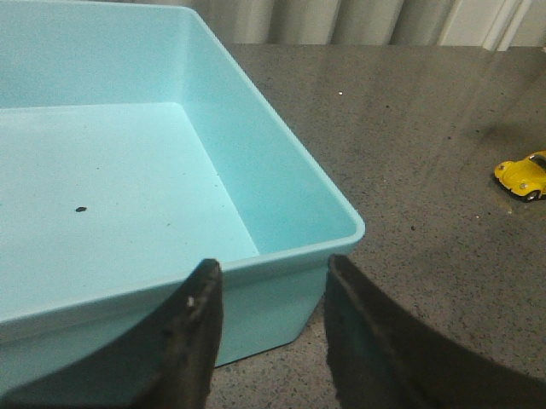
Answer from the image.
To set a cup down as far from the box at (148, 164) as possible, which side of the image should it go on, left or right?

right

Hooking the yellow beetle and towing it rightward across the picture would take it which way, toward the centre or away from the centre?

away from the centre

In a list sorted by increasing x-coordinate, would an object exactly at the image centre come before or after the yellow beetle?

before

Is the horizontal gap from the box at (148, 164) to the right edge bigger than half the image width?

yes

